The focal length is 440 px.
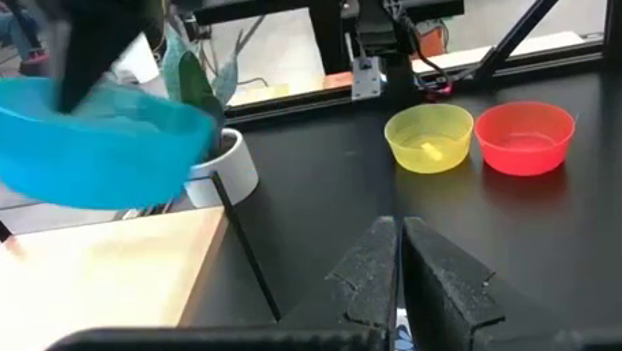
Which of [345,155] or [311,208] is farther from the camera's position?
[345,155]

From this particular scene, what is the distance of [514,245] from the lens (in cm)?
44.2

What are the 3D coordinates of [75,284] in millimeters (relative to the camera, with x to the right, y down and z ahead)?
(-168, 78, 339)

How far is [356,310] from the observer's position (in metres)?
0.06

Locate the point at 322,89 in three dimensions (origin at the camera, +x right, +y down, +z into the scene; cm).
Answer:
(2.4, -16.4, 84.3)

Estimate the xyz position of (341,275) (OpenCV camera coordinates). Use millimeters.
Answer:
(5, 17, 74)

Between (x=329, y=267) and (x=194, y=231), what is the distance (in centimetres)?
18.6

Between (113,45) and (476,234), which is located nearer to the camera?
(113,45)

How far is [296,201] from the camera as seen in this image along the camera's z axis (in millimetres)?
600

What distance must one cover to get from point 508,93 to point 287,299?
0.49m

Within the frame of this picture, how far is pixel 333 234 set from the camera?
52.8 centimetres

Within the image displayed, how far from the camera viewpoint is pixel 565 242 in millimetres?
427

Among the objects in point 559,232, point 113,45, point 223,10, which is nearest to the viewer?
point 113,45

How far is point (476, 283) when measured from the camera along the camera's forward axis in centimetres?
6.9

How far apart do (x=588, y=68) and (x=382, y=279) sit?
0.79m

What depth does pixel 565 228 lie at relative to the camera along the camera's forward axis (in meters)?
0.44

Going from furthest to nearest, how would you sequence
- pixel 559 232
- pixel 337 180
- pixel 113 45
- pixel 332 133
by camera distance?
pixel 332 133 > pixel 337 180 > pixel 559 232 > pixel 113 45

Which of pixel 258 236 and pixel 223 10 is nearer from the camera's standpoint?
pixel 258 236

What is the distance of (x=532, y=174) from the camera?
515mm

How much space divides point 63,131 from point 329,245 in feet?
1.10

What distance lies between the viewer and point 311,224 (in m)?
0.55

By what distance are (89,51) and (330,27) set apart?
929 mm

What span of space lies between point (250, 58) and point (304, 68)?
2.196 ft
